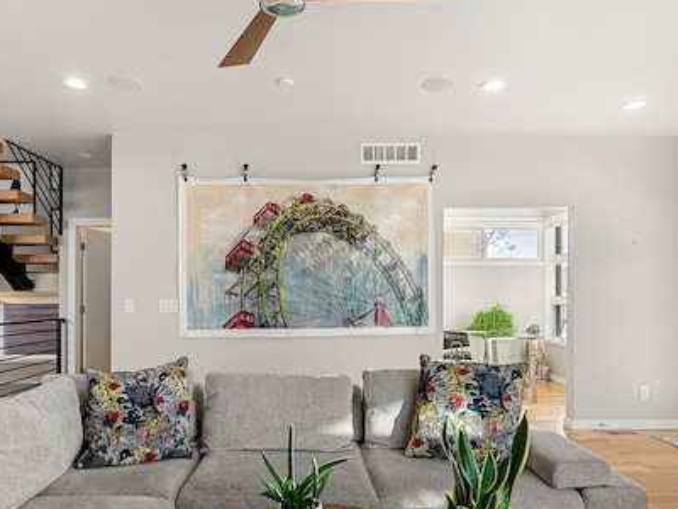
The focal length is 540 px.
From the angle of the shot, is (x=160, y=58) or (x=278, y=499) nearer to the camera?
(x=278, y=499)

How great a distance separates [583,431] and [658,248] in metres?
1.77

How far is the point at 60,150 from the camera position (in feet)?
17.4

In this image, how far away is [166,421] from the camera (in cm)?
253

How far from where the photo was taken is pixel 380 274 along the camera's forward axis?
15.4 feet

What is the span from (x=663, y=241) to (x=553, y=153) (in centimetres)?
127

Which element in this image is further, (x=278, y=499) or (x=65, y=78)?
(x=65, y=78)

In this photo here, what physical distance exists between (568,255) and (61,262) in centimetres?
538

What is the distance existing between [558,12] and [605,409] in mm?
3528

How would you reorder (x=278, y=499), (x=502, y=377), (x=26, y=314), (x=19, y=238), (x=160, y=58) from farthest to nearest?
(x=26, y=314)
(x=19, y=238)
(x=160, y=58)
(x=502, y=377)
(x=278, y=499)

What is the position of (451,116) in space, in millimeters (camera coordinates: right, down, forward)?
(883, -1079, 4390)

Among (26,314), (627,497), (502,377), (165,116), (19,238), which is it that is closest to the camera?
(627,497)

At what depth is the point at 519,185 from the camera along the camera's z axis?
4.91m

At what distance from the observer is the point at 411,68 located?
3.49m

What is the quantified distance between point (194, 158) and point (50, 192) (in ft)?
7.85

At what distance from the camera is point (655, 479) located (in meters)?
3.52

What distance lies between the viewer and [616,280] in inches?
194

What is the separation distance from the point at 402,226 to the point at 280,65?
1.87 meters

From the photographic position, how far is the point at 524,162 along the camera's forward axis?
16.2ft

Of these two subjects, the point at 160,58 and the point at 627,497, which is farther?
the point at 160,58

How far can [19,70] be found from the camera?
341cm

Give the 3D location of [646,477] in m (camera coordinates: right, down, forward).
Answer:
(2.04, 1.49, 3.56)

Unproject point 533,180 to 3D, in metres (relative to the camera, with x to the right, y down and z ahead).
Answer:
(1.72, -0.64, 4.93)
